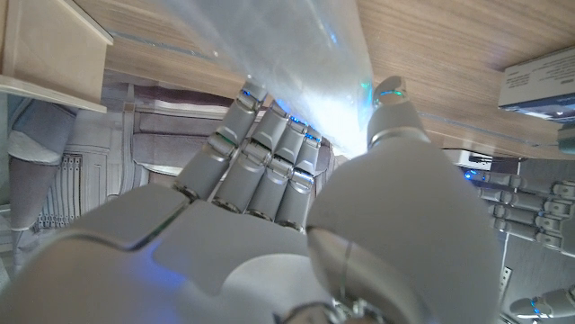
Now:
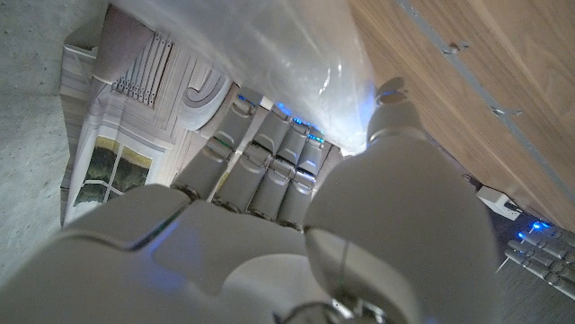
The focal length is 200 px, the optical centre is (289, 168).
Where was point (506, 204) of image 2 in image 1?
[471, 159]
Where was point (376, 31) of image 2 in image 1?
[232, 80]
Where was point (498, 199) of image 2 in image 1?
[459, 156]
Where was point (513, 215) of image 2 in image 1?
[485, 165]
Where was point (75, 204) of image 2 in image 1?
out of view
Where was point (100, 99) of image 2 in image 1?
[19, 247]
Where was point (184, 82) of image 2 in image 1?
[102, 193]
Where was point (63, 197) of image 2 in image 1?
out of view
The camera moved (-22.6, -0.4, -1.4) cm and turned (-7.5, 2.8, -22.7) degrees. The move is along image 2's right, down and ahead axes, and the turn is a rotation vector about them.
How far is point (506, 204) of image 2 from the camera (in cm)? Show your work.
In image 1: (471, 159)
Lens distortion: small
Corrected for the turn = (471, 159) rotated by (7.5, -2.8, 22.7) degrees = (448, 200)
Parallax in x = 448 - 506 = -58 px
Pixels from centre = 448 - 289 = 159 px
Depth = (focal length * move right - pixels from centre * move ahead) / parallax = (200 * (-22.6) - 159 * (-1.4)) / (-58) = (-4520 - (-222.6)) / (-58) = -4297.4 / (-58) = 74.1 cm
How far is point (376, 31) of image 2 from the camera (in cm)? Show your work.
In image 1: (232, 80)
Lens distortion: small, but non-square pixels can throw off triangulation
Depth ~ 39.8 cm
